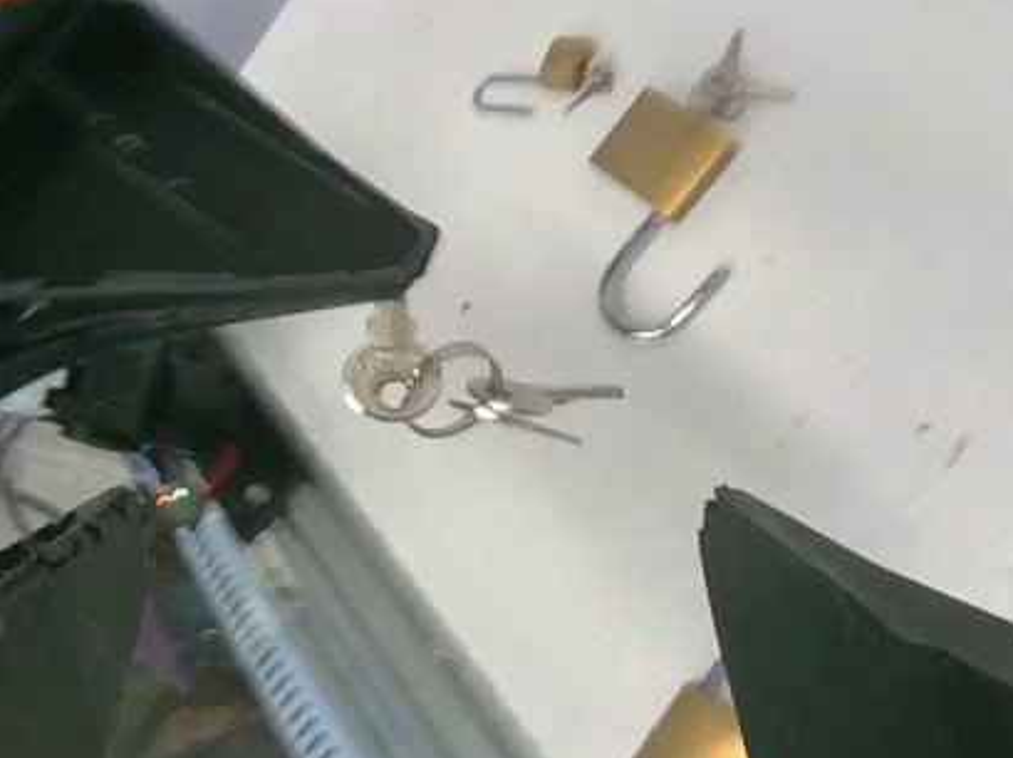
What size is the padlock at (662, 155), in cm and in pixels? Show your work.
True size ≈ 5.2 cm
Opposite edges: (633, 192), (698, 111)
Size in pixels = √((698 − 633)² + (192 − 111)²) = 104 px
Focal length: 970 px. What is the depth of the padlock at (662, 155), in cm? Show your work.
Depth = focal length × true size ÷ size in pixels = 970 × 5.2 ÷ 104 = 48.5 cm
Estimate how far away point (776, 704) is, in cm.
11.5
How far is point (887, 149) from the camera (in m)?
0.445
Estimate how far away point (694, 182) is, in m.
0.487
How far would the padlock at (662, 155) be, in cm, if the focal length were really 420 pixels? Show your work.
Depth = focal length × true size ÷ size in pixels = 420 × 5.2 ÷ 104 = 21.0 cm
